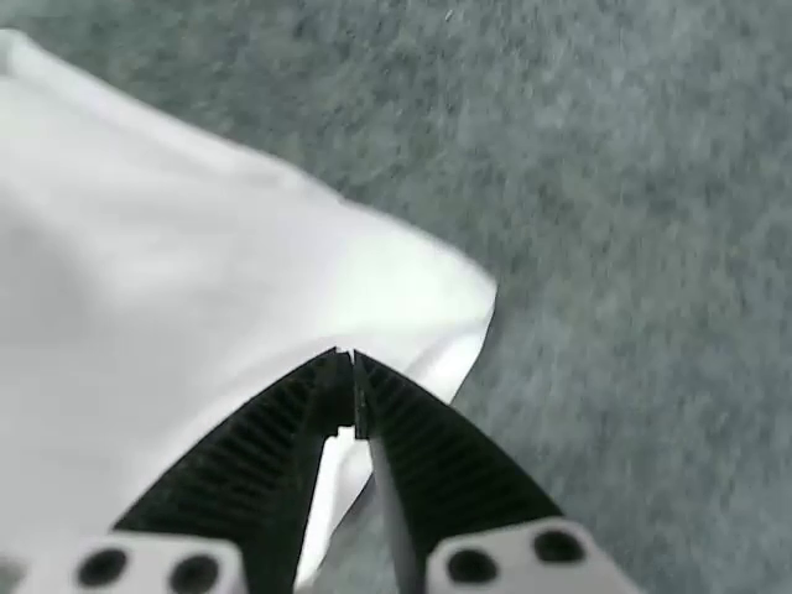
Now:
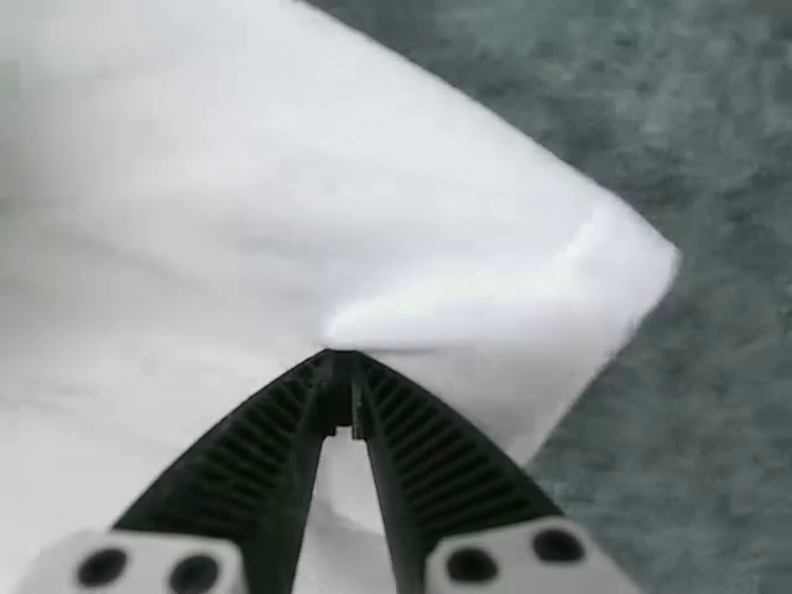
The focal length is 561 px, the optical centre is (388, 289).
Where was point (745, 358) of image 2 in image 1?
[575, 288]
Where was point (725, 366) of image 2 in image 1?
[562, 296]
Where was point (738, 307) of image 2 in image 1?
[560, 252]
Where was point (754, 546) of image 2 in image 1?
[622, 432]
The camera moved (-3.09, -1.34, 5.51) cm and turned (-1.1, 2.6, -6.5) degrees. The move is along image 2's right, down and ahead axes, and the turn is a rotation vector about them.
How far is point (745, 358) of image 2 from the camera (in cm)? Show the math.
Match in image 1: (575, 288)
Lens distortion: small
With the camera's turn undone = (575, 288) rotated by (1.1, -2.6, 6.5) degrees = (547, 297)
Shift in x = 547 - 745 = -198 px
Pixels from centre = 547 - 388 = 159 px
Depth = (focal length * move right - pixels from centre * move ahead) / shift = (561 * (-3.09) - 159 * 5.51) / (-198) = (-1733.49 - 876.09) / (-198) = -2609.58 / (-198) = 13.2 cm
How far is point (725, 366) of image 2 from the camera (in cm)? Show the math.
Match in image 1: (562, 296)
Lens distortion: small
With the camera's turn undone = (562, 296) rotated by (1.1, -2.6, 6.5) degrees = (533, 303)
Shift in x = 533 - 725 = -192 px
Pixels from centre = 533 - 388 = 145 px
Depth = (focal length * move right - pixels from centre * move ahead) / shift = (561 * (-3.09) - 145 * 5.51) / (-192) = (-1733.49 - 798.95) / (-192) = -2532.44 / (-192) = 13.2 cm
